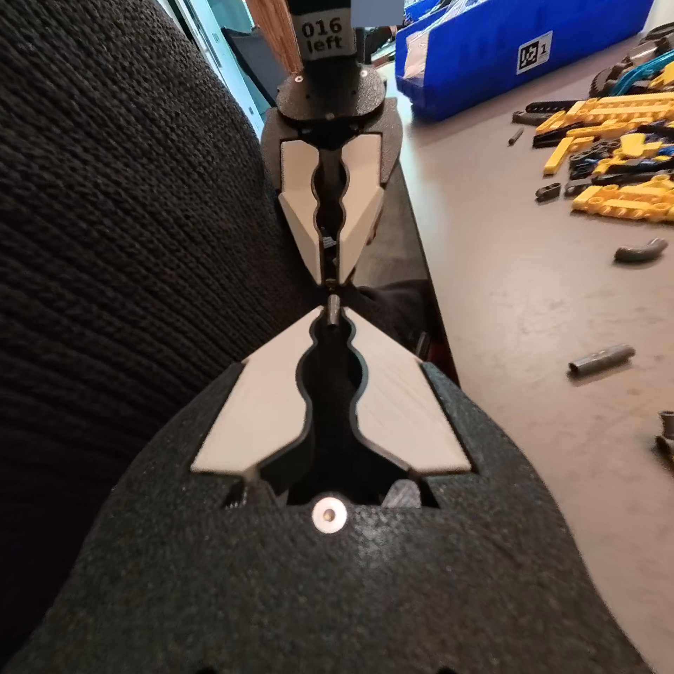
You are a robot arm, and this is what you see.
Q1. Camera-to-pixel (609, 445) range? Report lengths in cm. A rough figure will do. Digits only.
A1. 11

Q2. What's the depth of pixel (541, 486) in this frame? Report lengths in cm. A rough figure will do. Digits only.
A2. 6

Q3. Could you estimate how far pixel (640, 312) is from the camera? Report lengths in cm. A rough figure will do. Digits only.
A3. 14

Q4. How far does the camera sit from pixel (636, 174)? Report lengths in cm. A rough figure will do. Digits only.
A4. 20

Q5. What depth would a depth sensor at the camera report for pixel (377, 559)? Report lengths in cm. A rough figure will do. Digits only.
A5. 5

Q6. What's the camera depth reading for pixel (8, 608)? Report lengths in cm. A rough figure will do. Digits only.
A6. 8

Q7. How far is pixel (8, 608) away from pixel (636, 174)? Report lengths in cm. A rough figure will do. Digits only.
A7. 37

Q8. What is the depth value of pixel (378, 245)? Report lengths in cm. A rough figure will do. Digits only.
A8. 101

